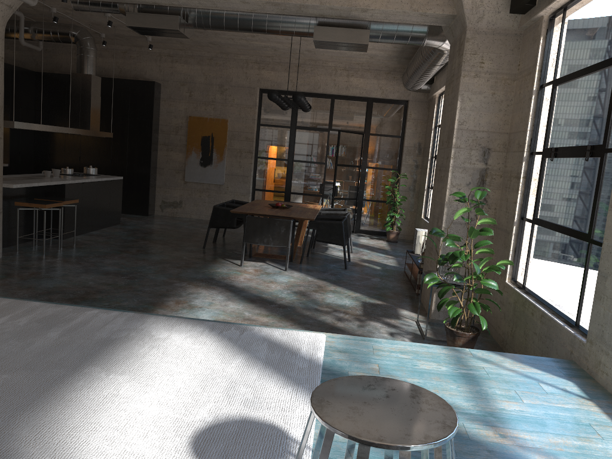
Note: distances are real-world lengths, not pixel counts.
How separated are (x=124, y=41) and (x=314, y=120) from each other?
448cm

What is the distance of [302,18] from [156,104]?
637cm

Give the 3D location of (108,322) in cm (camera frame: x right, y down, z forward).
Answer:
(-132, 62, 354)

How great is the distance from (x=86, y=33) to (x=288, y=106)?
3846 millimetres

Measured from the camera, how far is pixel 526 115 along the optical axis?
5096 mm

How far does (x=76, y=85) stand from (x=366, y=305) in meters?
6.80

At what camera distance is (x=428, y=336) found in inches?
209

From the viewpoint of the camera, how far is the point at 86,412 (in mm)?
2344

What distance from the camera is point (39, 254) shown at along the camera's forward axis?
7362mm

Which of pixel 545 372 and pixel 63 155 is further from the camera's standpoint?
pixel 63 155

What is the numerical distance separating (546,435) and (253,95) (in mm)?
10555

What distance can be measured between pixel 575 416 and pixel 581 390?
16.0 inches

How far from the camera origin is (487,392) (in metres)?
2.96

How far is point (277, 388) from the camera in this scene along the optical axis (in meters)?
2.76

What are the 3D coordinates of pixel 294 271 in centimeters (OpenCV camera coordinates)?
(-17, 61, 772)

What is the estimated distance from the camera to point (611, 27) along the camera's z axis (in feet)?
12.2

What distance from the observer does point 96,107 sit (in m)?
9.77

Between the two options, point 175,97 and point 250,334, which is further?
point 175,97

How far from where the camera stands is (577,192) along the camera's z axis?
4.00 metres

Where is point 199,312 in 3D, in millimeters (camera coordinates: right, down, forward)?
(-1080, 849, 5398)

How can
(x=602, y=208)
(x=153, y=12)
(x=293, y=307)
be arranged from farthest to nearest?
1. (x=153, y=12)
2. (x=293, y=307)
3. (x=602, y=208)

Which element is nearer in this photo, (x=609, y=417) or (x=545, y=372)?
(x=609, y=417)

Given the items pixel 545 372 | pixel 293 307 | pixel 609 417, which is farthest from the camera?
pixel 293 307
